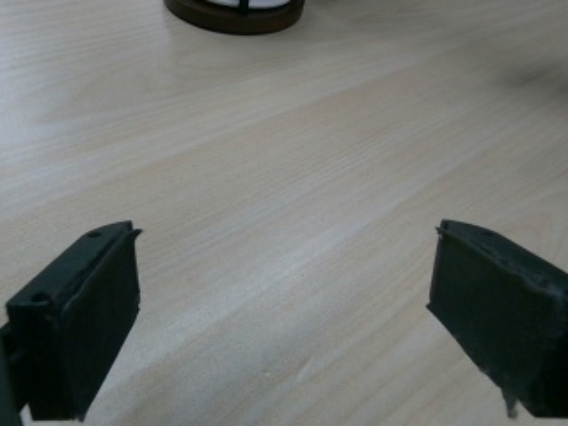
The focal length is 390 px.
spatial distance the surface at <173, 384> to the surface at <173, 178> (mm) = 88
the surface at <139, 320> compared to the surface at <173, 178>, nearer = surface at <139, 320>
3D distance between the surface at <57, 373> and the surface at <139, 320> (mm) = 67
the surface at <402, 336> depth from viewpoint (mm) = 141
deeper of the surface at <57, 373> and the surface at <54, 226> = surface at <54, 226>
